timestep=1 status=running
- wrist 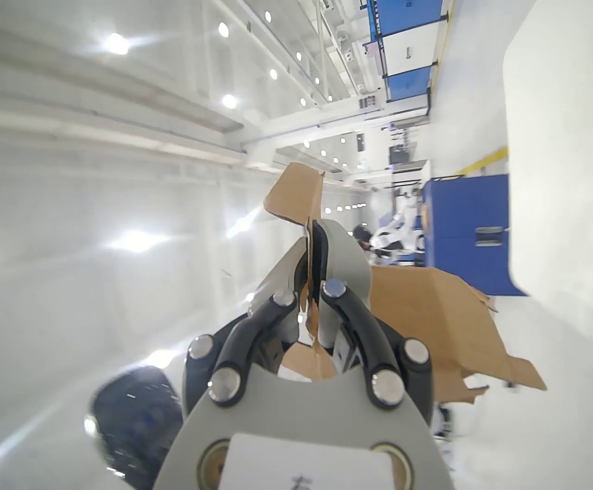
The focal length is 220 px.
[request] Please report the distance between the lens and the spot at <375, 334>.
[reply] It's about 0.07 metres away.
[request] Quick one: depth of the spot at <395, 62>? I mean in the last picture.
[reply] Looks like 4.19 metres.
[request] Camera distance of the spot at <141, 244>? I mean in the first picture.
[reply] Roughly 3.13 metres from the viewpoint.
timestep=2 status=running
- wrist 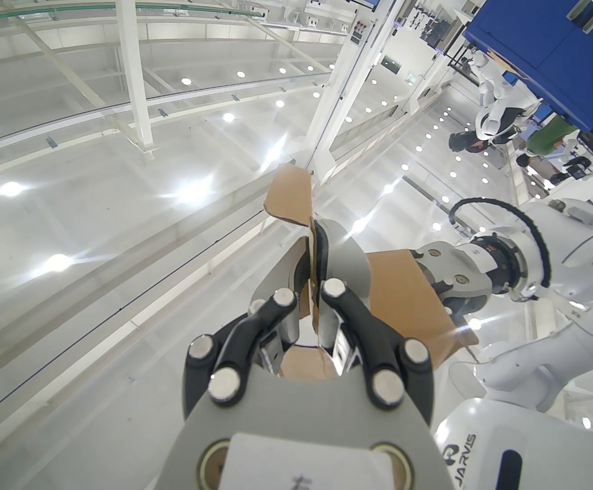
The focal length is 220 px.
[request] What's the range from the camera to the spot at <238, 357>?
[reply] Approximately 0.07 metres.
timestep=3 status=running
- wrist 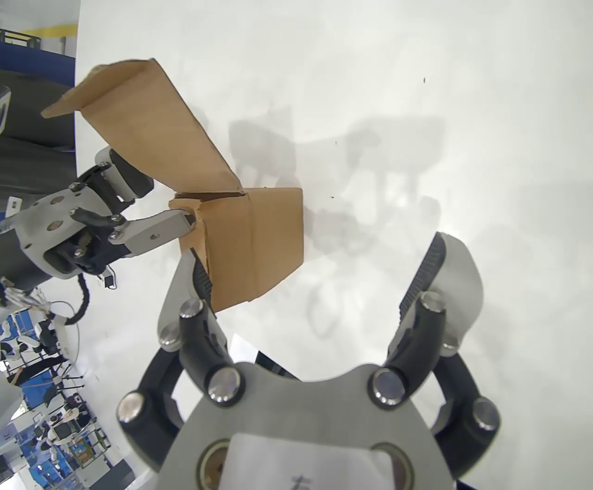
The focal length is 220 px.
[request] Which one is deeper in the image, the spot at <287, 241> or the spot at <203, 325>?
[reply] The spot at <287, 241> is farther.
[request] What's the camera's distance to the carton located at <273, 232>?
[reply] It's 0.18 metres away.
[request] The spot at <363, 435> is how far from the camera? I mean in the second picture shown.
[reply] I'd estimate 0.05 metres.
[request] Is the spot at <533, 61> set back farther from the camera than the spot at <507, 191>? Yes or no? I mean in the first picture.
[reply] No
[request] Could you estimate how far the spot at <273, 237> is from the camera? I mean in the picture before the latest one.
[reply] 4.59 metres from the camera.
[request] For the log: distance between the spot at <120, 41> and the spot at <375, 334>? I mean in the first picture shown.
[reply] It comes to 3.84 metres.
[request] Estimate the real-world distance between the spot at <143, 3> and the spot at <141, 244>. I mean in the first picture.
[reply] roughly 3.05 metres
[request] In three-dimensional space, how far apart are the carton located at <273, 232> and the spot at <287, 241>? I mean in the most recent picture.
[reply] Around 0.02 metres, point to point.
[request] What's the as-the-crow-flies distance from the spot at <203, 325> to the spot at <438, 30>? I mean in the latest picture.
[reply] Close to 0.22 metres.
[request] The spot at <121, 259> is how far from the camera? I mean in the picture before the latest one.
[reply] Close to 2.77 metres.
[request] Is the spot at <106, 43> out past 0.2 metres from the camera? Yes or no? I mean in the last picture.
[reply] Yes
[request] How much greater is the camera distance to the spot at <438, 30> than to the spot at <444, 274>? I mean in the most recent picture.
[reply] 0.07 metres more distance.
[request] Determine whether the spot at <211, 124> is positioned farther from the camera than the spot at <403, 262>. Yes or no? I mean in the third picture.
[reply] Yes
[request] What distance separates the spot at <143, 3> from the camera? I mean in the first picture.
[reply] Roughly 2.31 metres from the viewpoint.
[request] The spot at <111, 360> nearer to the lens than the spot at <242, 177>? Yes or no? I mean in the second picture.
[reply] Yes
